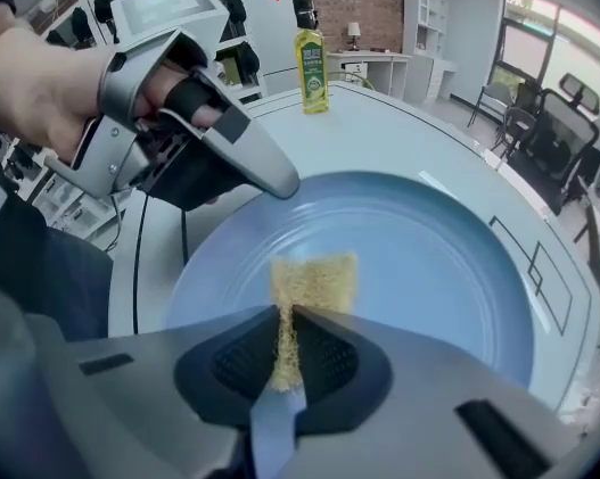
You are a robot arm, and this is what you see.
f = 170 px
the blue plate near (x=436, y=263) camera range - 118 mm
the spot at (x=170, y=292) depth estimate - 142 mm
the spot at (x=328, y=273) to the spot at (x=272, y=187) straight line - 74 mm
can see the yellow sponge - Yes
